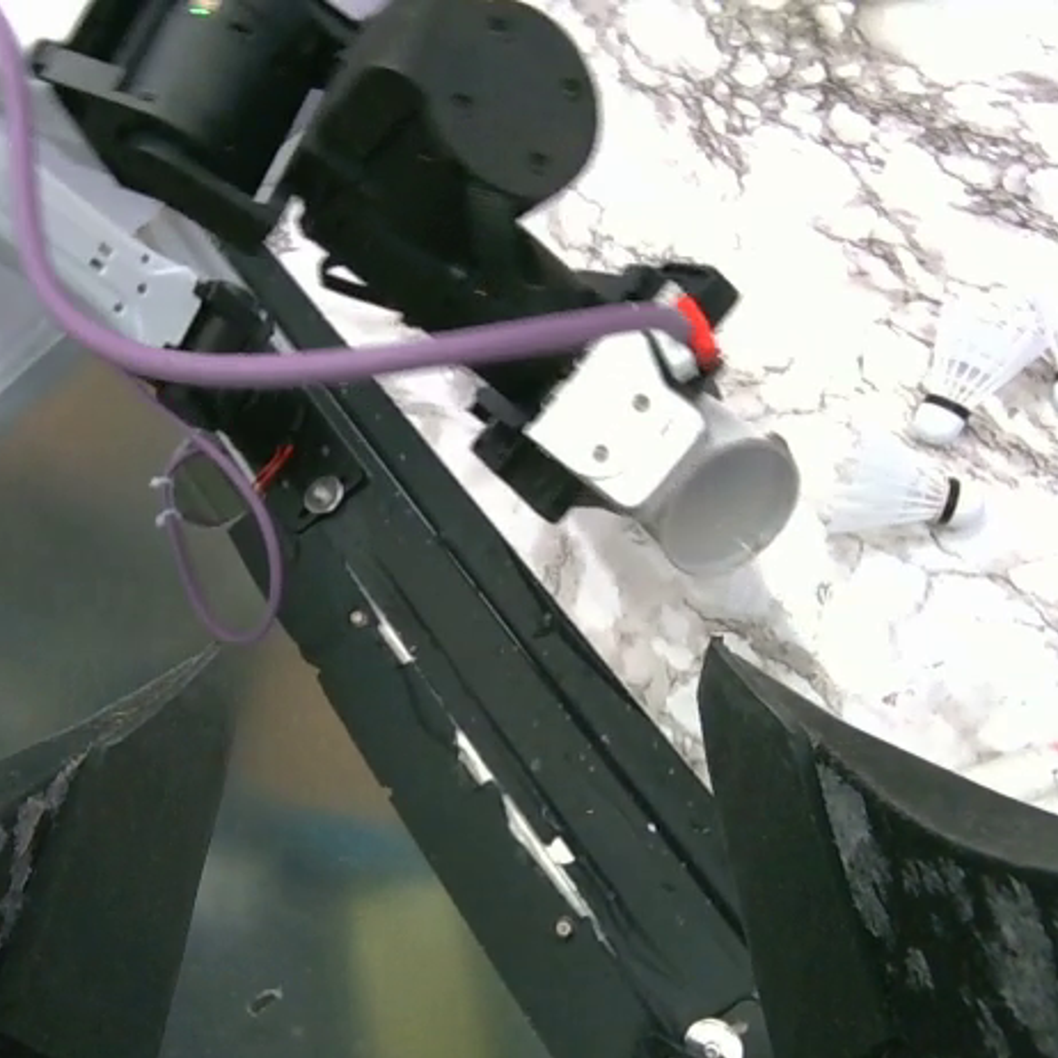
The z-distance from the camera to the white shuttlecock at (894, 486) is 48.1 cm.
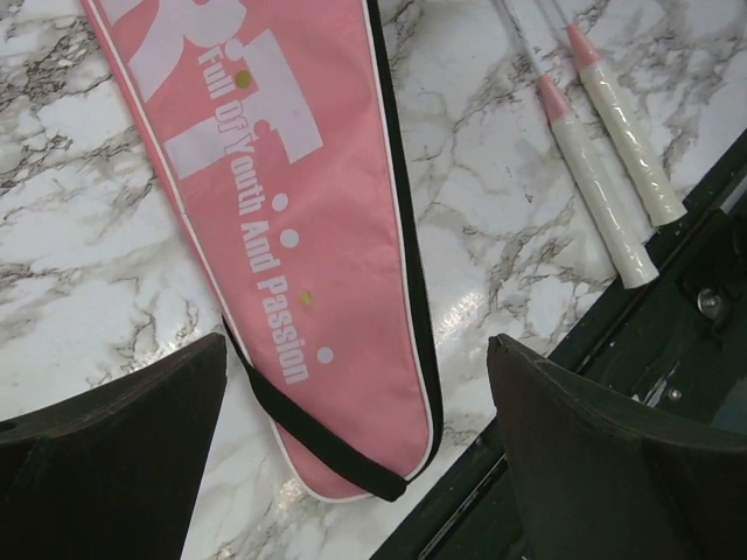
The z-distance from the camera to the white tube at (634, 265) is 39.6 cm.
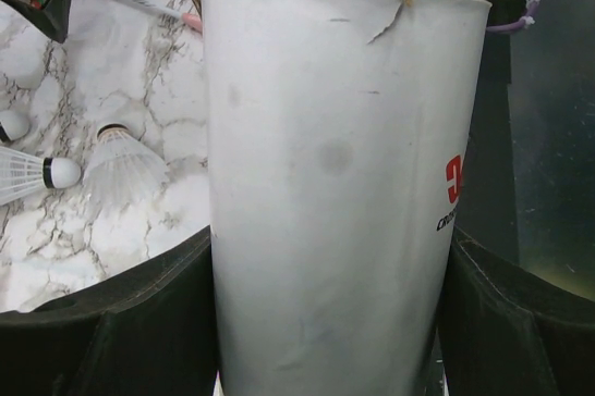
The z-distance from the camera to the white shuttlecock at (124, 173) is 37.4 cm.
